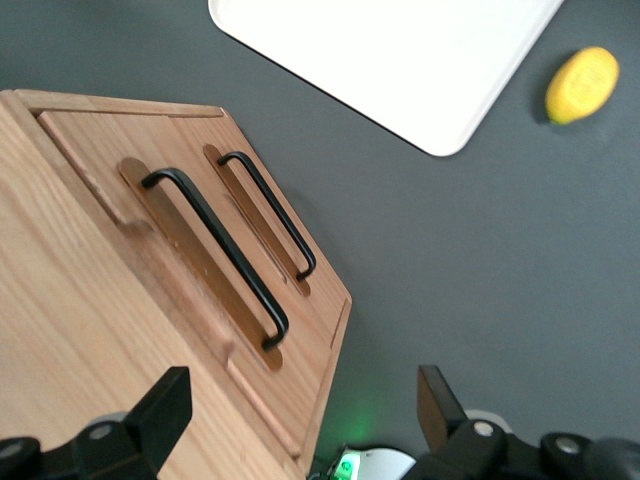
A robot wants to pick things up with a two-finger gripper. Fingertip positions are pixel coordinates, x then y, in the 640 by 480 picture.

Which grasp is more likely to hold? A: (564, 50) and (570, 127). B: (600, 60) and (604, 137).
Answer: A

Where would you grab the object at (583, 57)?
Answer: [[543, 72], [602, 106]]

